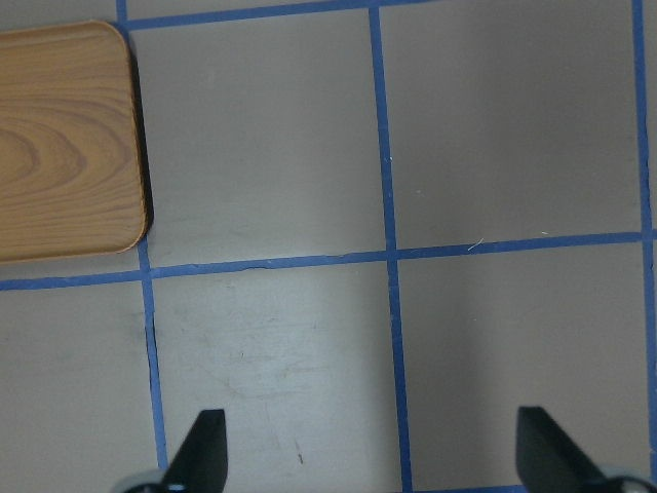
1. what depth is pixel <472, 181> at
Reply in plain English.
The range from the camera to pixel <472, 181> is 0.454 metres.
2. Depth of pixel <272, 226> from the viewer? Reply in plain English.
Pixel <272, 226> is at a depth of 0.463 metres.
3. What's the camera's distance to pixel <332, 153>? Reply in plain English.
The picture puts pixel <332, 153> at a depth of 0.457 metres.
